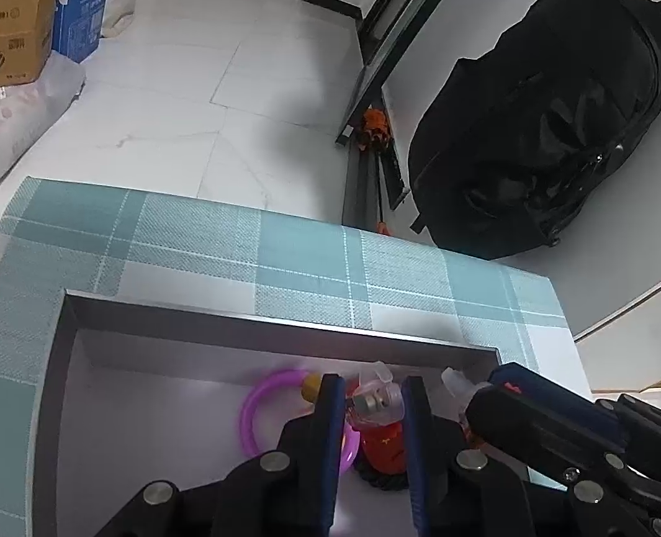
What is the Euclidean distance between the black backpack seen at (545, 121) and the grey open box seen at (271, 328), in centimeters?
approx 38.3 centimeters
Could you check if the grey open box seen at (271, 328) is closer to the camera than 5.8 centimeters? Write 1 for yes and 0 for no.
0
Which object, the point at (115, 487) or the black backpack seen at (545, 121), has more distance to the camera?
That would be the black backpack seen at (545, 121).
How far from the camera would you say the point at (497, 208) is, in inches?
17.4 inches or so.
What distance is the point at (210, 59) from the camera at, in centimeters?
Around 110.8 centimeters.
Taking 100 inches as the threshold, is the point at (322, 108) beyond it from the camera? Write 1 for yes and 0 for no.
0
